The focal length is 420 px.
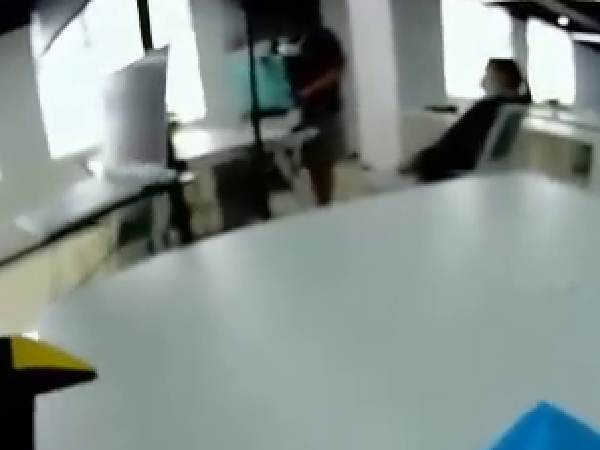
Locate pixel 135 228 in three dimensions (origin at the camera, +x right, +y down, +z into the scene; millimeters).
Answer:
(-810, -16, 1986)

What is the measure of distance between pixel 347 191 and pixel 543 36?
4013 millimetres

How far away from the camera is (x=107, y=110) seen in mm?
891

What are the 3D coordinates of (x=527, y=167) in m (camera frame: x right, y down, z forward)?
(1.812, -0.574, 3.074)

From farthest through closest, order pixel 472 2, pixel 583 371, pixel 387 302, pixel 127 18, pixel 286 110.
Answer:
1. pixel 472 2
2. pixel 127 18
3. pixel 286 110
4. pixel 387 302
5. pixel 583 371

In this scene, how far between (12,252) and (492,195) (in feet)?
13.683

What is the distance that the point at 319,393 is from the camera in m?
0.325

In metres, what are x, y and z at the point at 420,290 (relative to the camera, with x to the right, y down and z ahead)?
(0.142, 0.074, 0.475)

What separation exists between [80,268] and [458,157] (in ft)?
8.541

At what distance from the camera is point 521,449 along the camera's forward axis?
0.674 ft

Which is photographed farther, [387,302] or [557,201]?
[557,201]

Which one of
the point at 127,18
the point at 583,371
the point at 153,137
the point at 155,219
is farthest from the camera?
the point at 127,18

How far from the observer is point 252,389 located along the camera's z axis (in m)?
0.339

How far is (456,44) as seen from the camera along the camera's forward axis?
170.08 inches

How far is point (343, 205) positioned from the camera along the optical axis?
2.702 ft

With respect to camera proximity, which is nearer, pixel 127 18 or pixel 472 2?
pixel 127 18

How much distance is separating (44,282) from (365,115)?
10.454ft

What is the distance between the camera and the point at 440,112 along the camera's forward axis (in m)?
3.271

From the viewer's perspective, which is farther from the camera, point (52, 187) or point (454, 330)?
point (52, 187)

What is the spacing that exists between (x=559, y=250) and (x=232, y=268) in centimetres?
49.3

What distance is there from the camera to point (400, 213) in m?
0.752

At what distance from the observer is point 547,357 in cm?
33.2

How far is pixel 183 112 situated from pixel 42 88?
4.729ft
